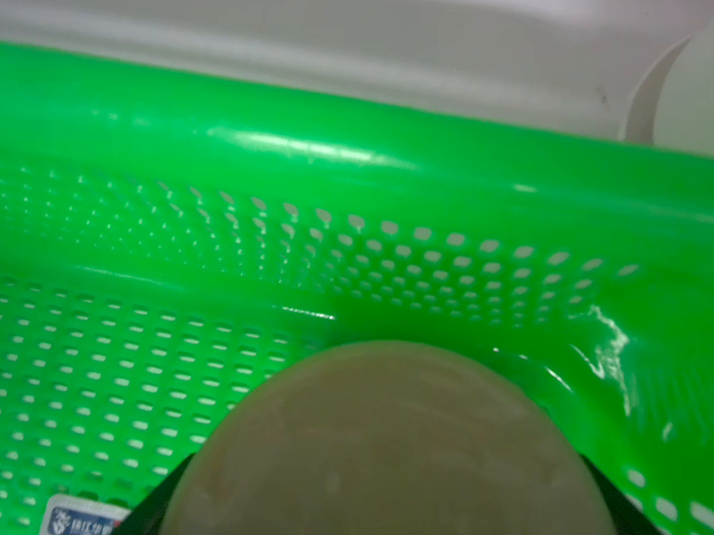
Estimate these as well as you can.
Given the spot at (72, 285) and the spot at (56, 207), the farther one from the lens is the spot at (72, 285).
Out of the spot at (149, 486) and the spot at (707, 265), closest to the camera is the spot at (707, 265).
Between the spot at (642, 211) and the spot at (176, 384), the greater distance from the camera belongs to the spot at (176, 384).
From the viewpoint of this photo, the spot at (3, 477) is 16.9 cm away.
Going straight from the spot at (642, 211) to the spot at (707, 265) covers 2.0 cm.
